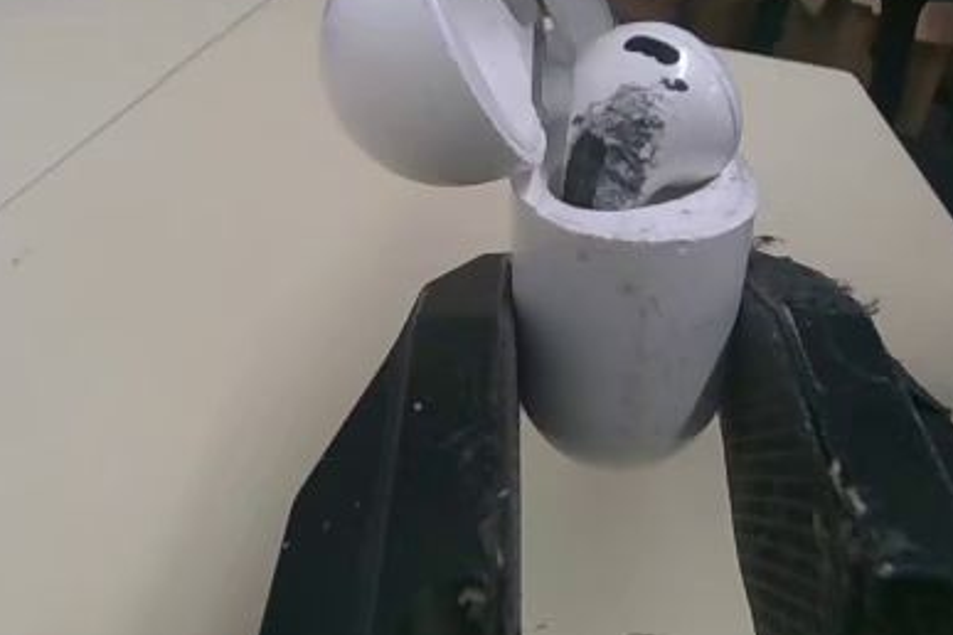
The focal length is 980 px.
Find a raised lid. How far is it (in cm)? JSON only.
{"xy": [419, 40], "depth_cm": 7.5}
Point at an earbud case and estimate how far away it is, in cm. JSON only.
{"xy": [636, 350], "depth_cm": 7.7}
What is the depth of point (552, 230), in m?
0.074
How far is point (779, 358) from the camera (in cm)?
7.2
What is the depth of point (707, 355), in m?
0.079
